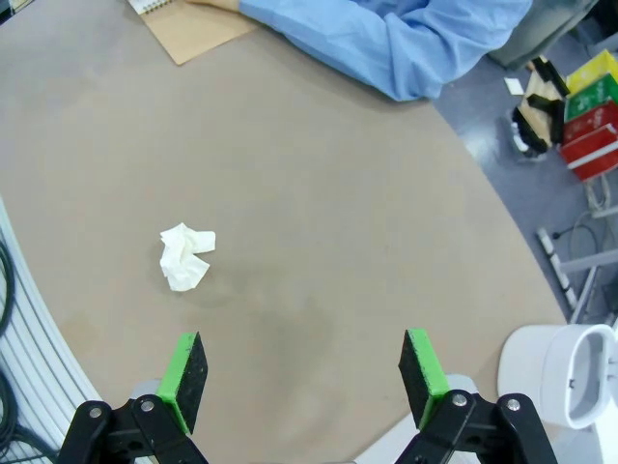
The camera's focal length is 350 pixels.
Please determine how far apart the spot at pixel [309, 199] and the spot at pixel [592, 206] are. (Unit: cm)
221.8 cm.

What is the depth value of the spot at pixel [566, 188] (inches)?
66.1 in.

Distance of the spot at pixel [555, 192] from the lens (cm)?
164.6 cm.

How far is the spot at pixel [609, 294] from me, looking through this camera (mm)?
1640 mm.

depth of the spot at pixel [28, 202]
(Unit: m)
0.352 m.

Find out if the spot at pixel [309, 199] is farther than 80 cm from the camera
Nope.

